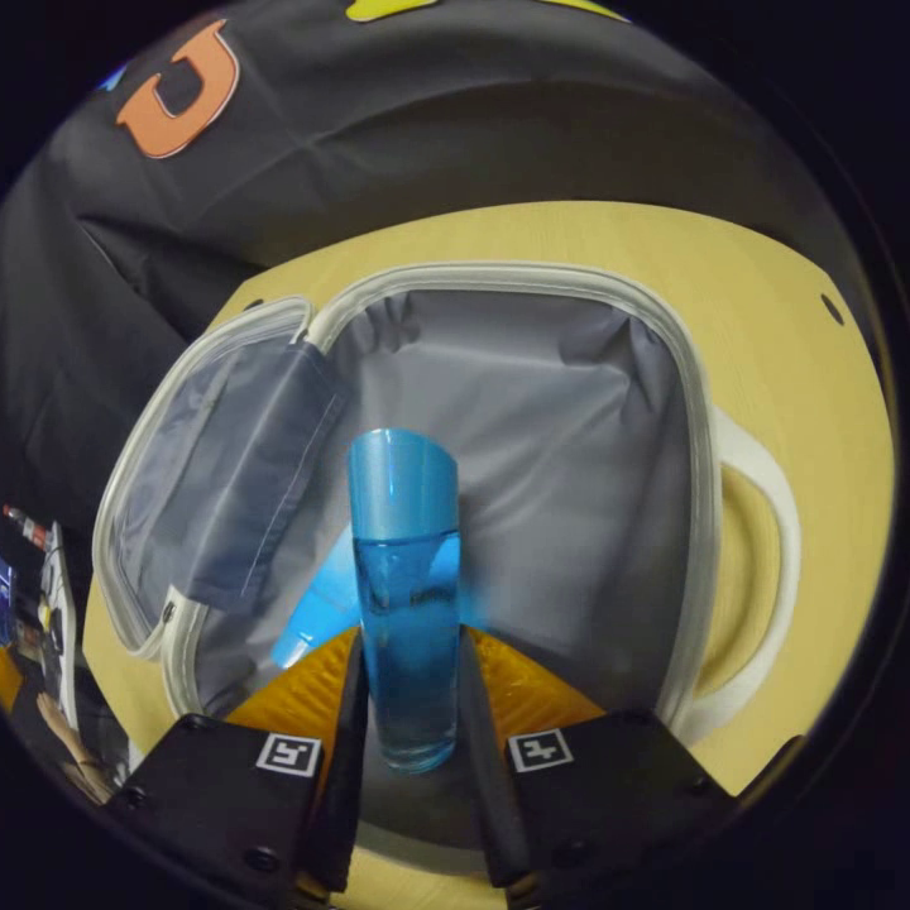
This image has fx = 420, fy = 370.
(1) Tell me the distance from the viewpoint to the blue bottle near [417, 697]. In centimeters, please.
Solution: 12.6 centimeters.
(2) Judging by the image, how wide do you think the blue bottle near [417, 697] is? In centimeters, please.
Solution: 3.1 centimeters.
